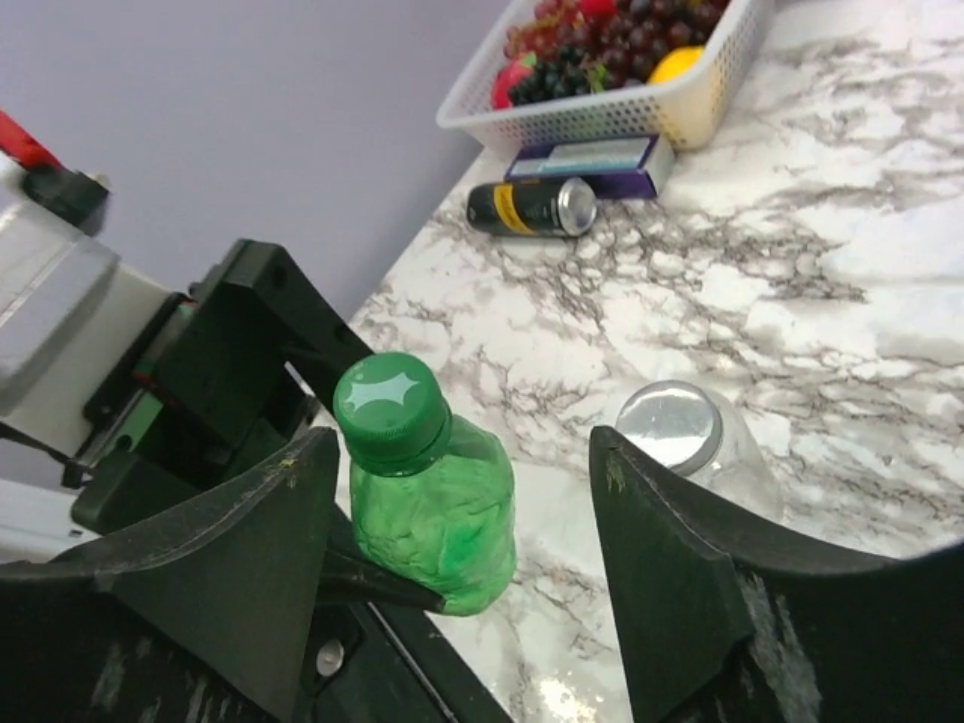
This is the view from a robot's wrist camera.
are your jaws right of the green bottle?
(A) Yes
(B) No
(A) Yes
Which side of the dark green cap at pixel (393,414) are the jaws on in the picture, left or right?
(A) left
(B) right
(B) right
